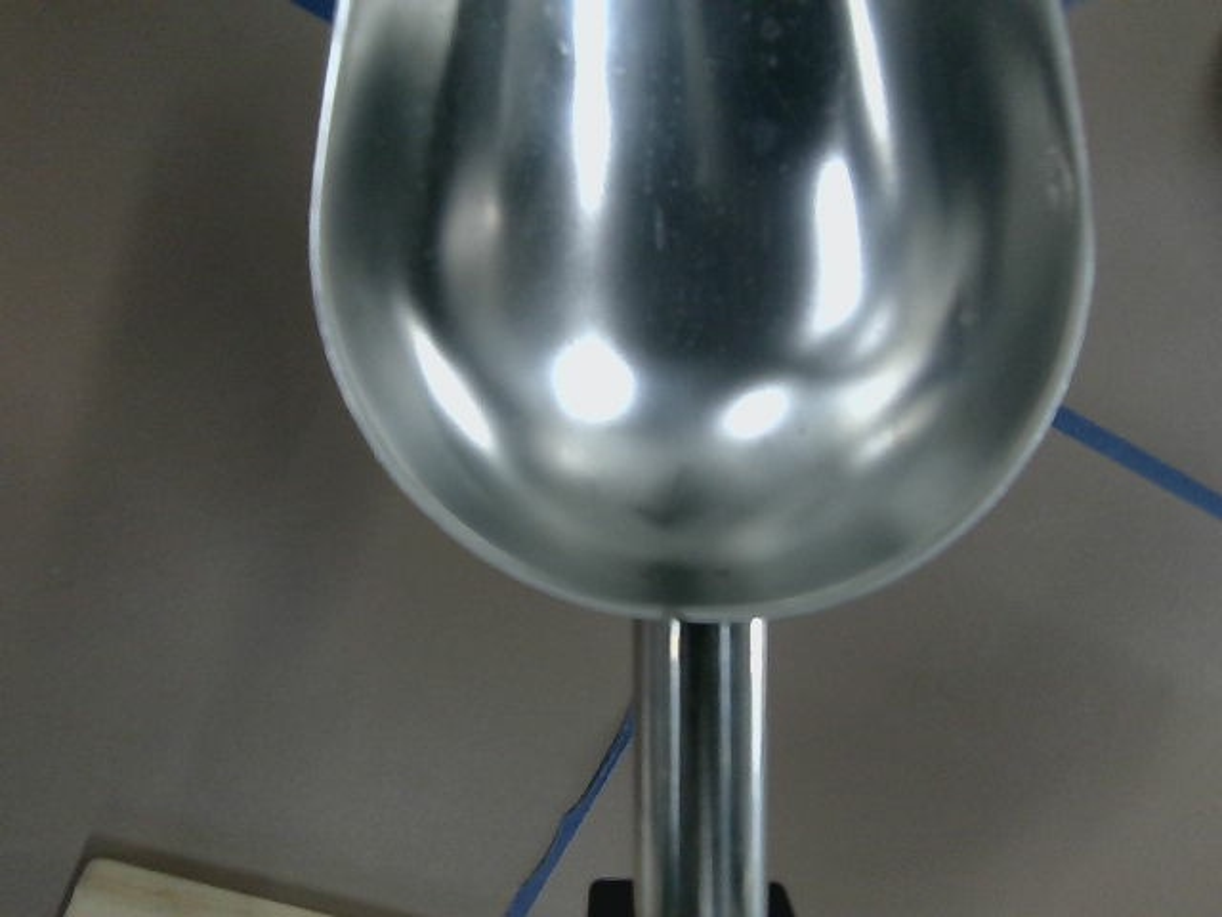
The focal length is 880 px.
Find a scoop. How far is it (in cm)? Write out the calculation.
Pixel: (701, 291)
Edges: (380, 458), (1024, 458)
Apparent span = 1024 - 380 = 644 px
Physical span ≈ 8.9 cm
Distance from the camera = focal length · physical span / apparent span = 880 · 8.9 / 644 = 12.2 cm
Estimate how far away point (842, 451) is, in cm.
12.2
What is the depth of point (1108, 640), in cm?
41.7
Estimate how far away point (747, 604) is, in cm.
11.3
